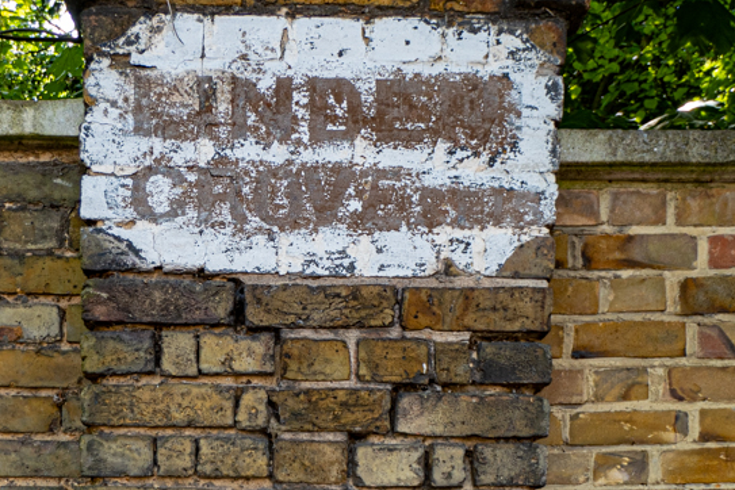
| the white painted sign len | 645 millimeters |
